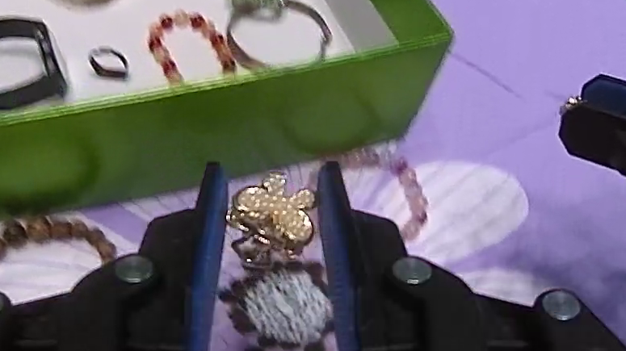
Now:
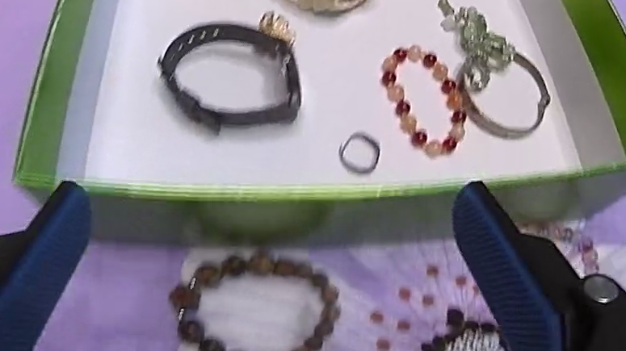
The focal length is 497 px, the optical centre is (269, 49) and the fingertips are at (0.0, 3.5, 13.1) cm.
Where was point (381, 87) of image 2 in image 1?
[149, 52]
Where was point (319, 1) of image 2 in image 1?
out of view
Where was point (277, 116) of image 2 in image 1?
[46, 91]
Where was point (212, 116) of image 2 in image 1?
out of view
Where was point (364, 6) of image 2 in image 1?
out of view
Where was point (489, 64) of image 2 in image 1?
[261, 15]
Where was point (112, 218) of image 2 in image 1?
out of view
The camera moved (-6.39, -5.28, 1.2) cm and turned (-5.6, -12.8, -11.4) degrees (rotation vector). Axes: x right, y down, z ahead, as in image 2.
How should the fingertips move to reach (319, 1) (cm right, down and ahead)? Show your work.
Same point in image 1: out of view, so can't triangulate
Estimated depth ~ 28.6 cm
Right of the camera = (x - centre x) * depth / focal length = (319 - 269) * 28.6 / 497 = 2.9 cm
Down from the camera = (y - centre y) * depth / focal length = (1 - 49) * 28.6 / 497 = -2.8 cm
From the fingertips = (right, down, depth) - fingertips = (2.9, -2.8, 28.6) - (0.0, 3.5, 13.1) = (2.9, -6.3, 15.5) cm
Would the fingertips close on that exact spot? no
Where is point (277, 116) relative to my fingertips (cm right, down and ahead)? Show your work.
Same point in image 1: (46, 91)
Lens distortion: too large to triangulate
Estimated depth ~ 23.8 cm
Right of the camera = (x - centre x) * depth / focal length = (277 - 269) * 23.8 / 497 = 0.4 cm
Down from the camera = (y - centre y) * depth / focal length = (116 - 49) * 23.8 / 497 = 3.2 cm
From the fingertips = (right, down, depth) - fingertips = (0.4, 3.2, 23.8) - (0.0, 3.5, 13.1) = (0.4, -0.3, 10.7) cm
Would the fingertips close on that exact spot? no
